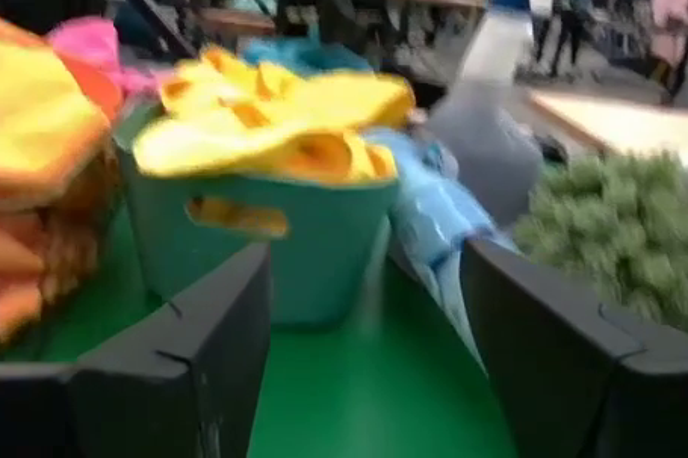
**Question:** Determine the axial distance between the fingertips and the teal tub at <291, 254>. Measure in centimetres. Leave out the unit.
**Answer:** 17.3

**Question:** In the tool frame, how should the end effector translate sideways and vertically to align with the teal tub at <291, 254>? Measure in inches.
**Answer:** left by 1.0; down by 3.6

